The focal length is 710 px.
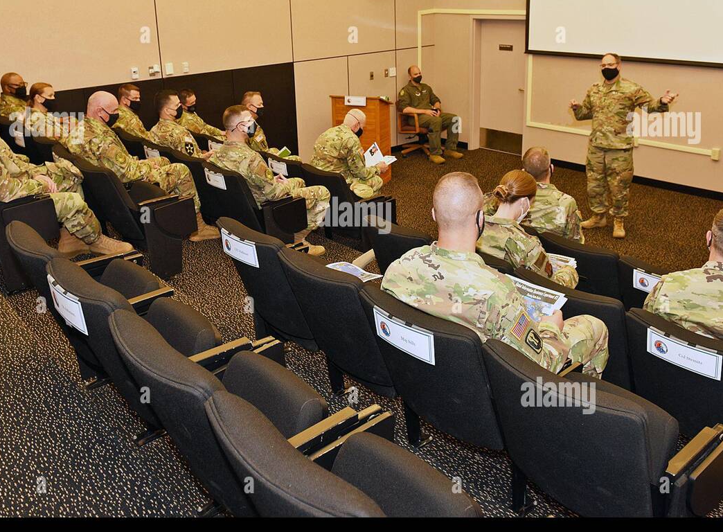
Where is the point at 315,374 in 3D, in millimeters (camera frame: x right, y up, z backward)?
(-233, -547, -3583)

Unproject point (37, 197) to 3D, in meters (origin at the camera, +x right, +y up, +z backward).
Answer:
(-2.15, 0.46, -4.64)

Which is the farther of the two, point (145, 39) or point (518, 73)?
point (518, 73)

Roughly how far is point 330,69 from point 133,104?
2.97 m

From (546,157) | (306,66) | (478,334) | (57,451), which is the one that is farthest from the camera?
(306,66)

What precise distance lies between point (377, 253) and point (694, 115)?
4.88 metres

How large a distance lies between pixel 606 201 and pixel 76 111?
518 centimetres

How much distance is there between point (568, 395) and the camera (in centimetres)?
186

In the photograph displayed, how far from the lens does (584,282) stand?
3694 mm

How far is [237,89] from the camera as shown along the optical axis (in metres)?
8.14

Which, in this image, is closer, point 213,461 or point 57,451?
point 213,461

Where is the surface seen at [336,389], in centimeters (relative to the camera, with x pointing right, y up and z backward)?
(-12, -58, -335)

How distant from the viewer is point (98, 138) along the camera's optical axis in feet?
17.5

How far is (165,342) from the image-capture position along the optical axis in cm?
198

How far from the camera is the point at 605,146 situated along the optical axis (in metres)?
6.24

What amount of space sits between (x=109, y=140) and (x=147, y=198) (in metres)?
0.69

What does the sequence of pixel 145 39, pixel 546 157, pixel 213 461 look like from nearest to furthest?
1. pixel 213 461
2. pixel 546 157
3. pixel 145 39

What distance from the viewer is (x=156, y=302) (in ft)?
9.78

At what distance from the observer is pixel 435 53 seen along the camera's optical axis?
10008 mm

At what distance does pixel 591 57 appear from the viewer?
7815mm

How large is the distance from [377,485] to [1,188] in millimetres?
3680

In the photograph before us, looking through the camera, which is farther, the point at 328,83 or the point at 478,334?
the point at 328,83
